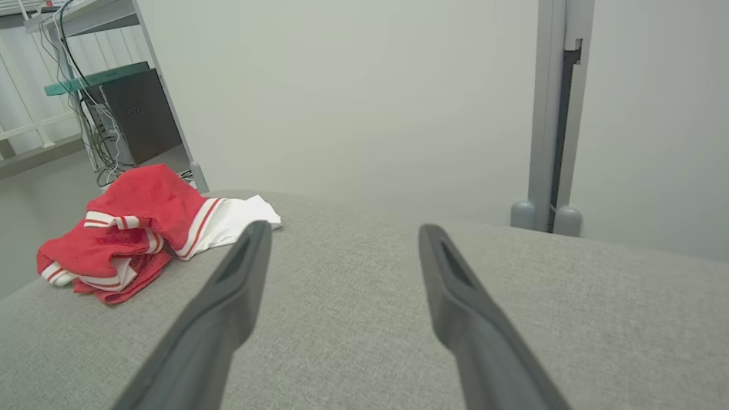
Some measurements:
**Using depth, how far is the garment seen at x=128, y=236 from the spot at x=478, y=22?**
56.3 centimeters

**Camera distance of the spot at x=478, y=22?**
58.9 centimeters

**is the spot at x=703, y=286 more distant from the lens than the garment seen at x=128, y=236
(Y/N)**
N

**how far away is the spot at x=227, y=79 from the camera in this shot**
95.5 centimeters

